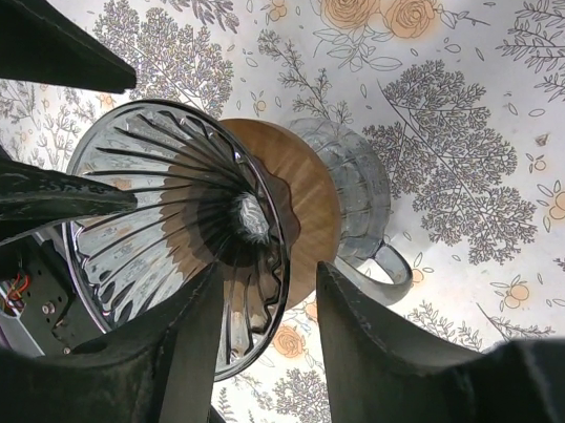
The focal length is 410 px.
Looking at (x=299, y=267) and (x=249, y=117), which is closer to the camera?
(x=299, y=267)

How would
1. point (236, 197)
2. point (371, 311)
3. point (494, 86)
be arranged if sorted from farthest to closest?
point (494, 86) → point (236, 197) → point (371, 311)

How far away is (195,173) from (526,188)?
189 millimetres

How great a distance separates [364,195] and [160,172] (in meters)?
0.126

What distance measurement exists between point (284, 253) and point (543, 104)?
0.620 feet

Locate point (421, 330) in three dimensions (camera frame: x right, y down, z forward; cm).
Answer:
(2.9, 2.5, 8.6)

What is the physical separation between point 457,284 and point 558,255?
0.059 metres

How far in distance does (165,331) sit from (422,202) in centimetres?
22.0

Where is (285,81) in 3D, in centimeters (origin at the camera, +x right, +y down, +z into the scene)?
(0.2, -9.3, 29.5)

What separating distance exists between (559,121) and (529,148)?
0.020m

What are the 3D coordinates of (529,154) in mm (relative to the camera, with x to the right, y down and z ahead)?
(142, -33, 238)

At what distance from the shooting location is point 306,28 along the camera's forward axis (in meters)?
0.282

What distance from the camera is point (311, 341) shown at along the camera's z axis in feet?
1.056

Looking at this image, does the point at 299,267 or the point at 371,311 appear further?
the point at 299,267

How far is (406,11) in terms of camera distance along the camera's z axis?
253mm

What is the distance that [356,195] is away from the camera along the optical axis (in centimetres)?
24.7

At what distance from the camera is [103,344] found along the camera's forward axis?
75 mm

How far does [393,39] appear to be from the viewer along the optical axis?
0.259 meters

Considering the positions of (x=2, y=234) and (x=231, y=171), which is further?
(x=231, y=171)

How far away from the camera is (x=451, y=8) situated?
243mm

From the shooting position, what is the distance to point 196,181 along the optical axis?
0.202 m

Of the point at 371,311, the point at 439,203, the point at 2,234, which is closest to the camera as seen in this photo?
the point at 371,311

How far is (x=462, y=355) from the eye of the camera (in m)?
0.064
